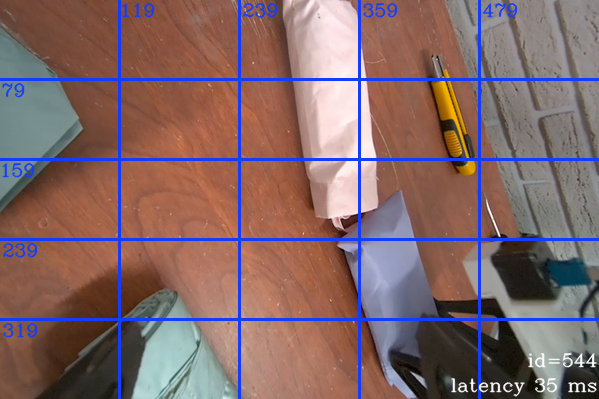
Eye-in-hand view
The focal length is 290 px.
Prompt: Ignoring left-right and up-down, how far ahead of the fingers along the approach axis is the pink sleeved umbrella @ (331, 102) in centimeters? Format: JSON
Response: {"answer_cm": 15.6}

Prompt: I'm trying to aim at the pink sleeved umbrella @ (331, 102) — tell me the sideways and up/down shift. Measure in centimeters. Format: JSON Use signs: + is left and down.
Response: {"left_cm": -3.8, "down_cm": -2.9}

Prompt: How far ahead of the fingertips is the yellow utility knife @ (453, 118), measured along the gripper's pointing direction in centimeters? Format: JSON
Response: {"answer_cm": 28.8}

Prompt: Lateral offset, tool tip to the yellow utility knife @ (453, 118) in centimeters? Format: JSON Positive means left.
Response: {"left_cm": -21.8}

